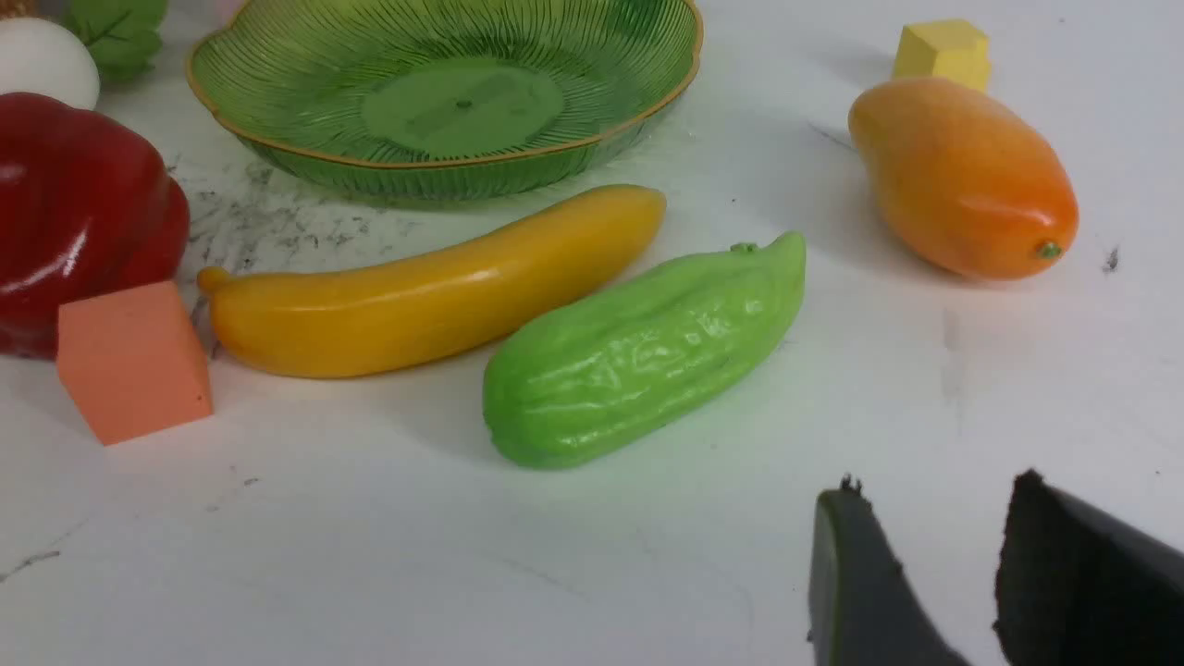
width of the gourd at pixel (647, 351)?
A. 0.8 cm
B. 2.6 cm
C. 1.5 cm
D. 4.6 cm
D
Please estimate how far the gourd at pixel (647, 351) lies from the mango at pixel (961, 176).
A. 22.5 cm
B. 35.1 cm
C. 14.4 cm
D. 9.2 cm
C
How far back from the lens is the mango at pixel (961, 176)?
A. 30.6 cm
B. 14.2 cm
A
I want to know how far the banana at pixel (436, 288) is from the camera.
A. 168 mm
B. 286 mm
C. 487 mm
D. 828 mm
B
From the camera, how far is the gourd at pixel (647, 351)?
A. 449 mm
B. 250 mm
B
